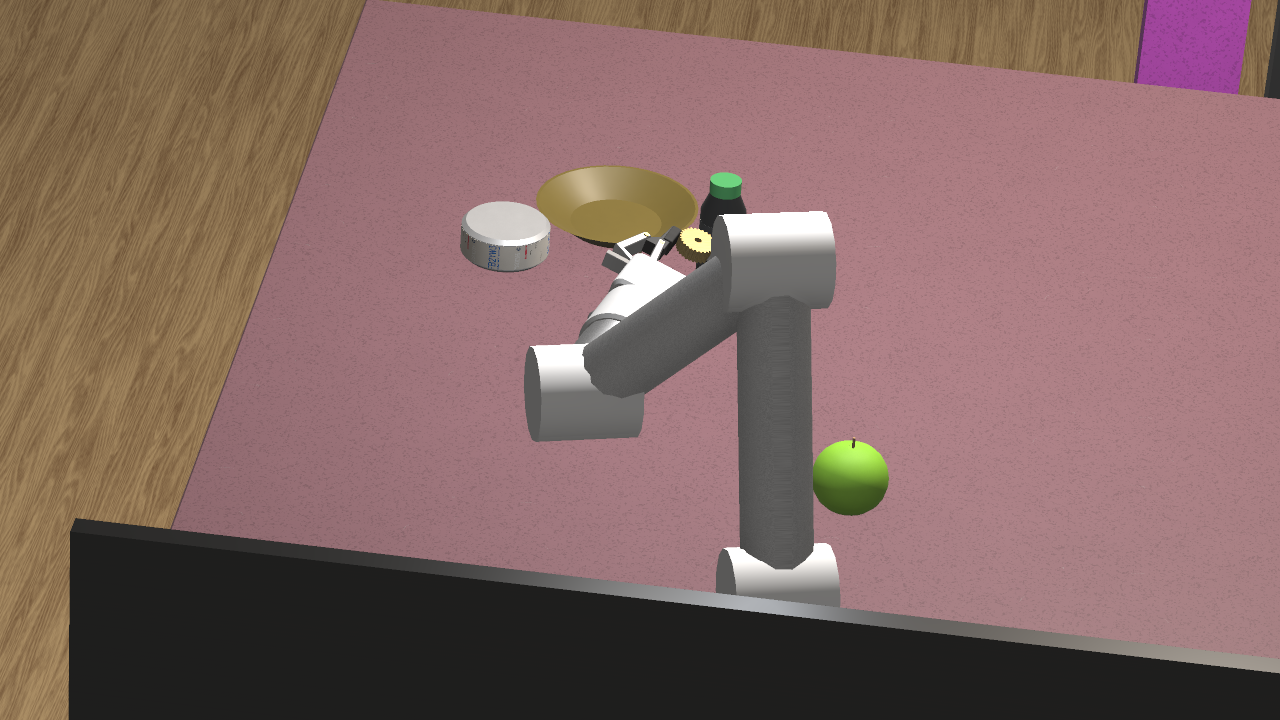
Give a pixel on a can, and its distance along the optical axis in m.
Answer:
(505, 236), 4.623 m

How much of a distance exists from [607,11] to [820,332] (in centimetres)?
245.5

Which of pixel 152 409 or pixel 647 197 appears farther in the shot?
pixel 152 409

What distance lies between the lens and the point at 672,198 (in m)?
4.752

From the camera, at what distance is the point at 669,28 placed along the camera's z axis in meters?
6.940

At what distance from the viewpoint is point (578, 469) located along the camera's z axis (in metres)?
4.335

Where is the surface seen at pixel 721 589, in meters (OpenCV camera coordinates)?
(0.067, 0.189, 4.002)

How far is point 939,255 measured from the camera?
472.0 cm

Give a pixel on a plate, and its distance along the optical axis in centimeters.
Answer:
(615, 203), 475.9 centimeters

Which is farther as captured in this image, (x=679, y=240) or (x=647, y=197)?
(x=647, y=197)

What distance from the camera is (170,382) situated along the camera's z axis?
600.3 cm

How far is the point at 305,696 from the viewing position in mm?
3831

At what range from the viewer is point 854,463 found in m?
4.262

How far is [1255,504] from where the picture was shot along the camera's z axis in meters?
4.360

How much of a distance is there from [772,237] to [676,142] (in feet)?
3.182

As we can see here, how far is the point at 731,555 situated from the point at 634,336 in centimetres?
19.6

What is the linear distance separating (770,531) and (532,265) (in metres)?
0.746

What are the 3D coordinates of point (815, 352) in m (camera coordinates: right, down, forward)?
(0.164, -0.007, 4.542)

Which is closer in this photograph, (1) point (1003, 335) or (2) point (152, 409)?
(1) point (1003, 335)
